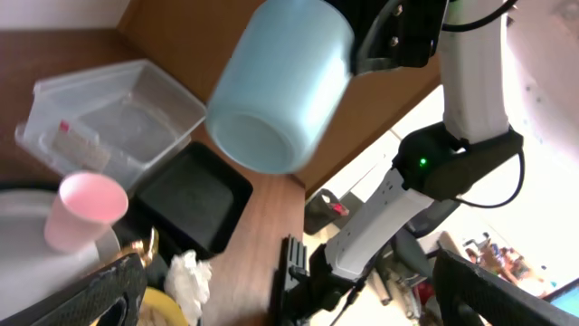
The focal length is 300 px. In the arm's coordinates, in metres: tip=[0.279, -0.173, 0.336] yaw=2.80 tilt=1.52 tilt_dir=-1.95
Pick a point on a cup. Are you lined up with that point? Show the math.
Cup: pixel (91, 200)
Where the gripper would land if it went straight down: below the image
Gap right in the image ≈ -0.097 m
Gap up in the image ≈ 0.223 m
Image right, in the arm's axes = (cos(yaw), sin(yaw)) = (cos(2.80), sin(2.80)) = (-0.942, 0.335)
Image up, in the arm's axes = (-sin(yaw), cos(yaw)) = (-0.335, -0.942)
Move = gap right × image right + gap up × image up = -0.097 × (-0.942, 0.335) + 0.223 × (-0.335, -0.942) = (0.017, -0.243) m
New position = tip + move = (0.279, -0.173) + (0.017, -0.243) = (0.296, -0.416) m
Length of the move = √(0.017² + (-0.243)²) = 0.244 m
Lined up (within 0.02 m)? 0.244 ≥ 0.02, so no
